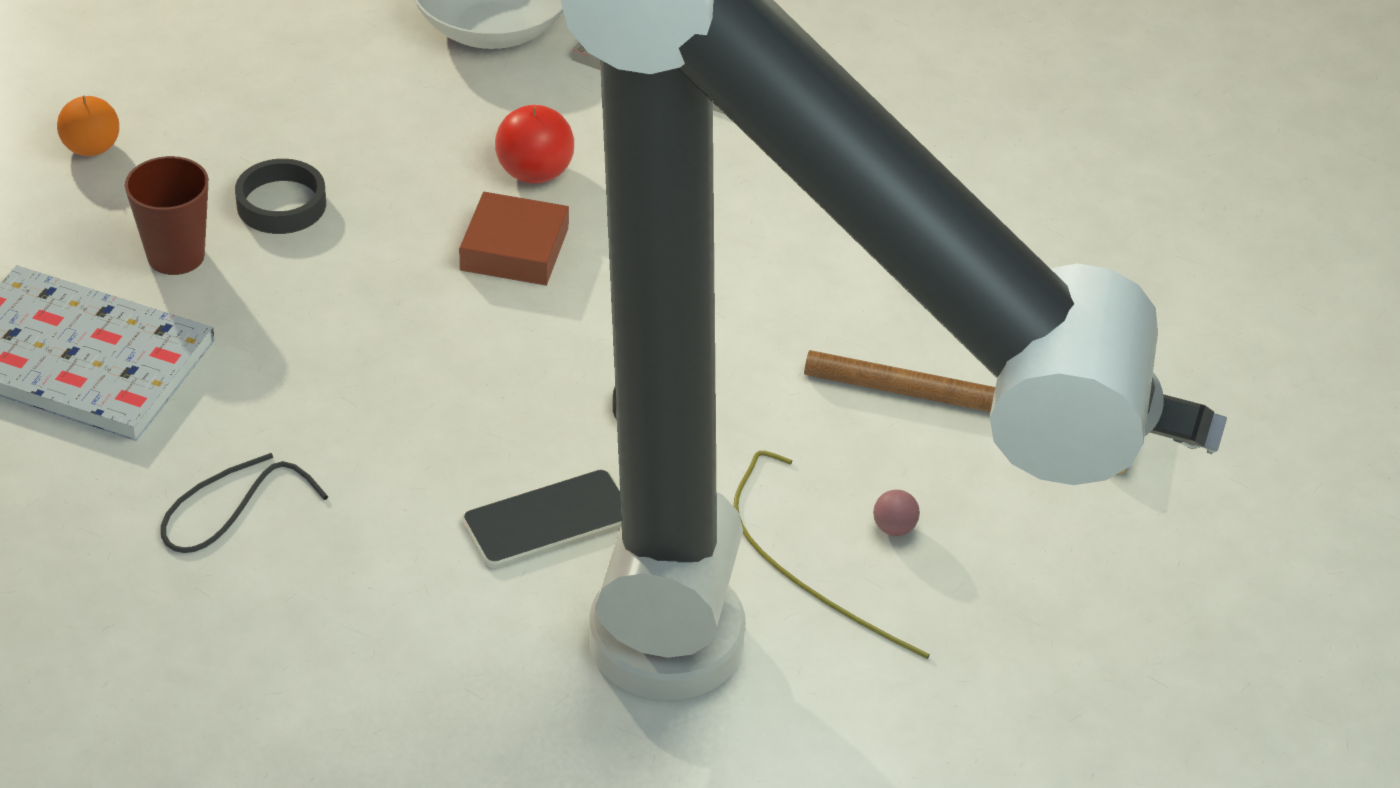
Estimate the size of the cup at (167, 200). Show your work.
Actual size ≈ 11.6 cm
Edges: (167, 156), (167, 273)
Size in pixels = 273 - 156 = 117 px
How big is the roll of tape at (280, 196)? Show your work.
Actual size ≈ 9.1 cm
Edges: (235, 196), (325, 196)
Size in pixels = 325 - 235 = 90 px
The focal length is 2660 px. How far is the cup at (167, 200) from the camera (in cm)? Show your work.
Distance = focal length × actual size / size in pixels = 2660 × 11.6 / 117 = 263.7 cm
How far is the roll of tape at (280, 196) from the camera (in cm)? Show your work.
Distance = focal length × actual size / size in pixels = 2660 × 9.1 / 90 = 269.0 cm
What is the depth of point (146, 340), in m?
2.565
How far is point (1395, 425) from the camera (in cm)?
258.3
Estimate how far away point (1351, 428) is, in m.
2.578
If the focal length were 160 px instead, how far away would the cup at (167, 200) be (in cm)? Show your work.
Distance = focal length × actual size / size in pixels = 160 × 11.6 / 117 = 15.9 cm
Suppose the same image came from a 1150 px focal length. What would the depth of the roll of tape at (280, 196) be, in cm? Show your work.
Distance = focal length × actual size / size in pixels = 1150 × 9.1 / 90 = 116.3 cm
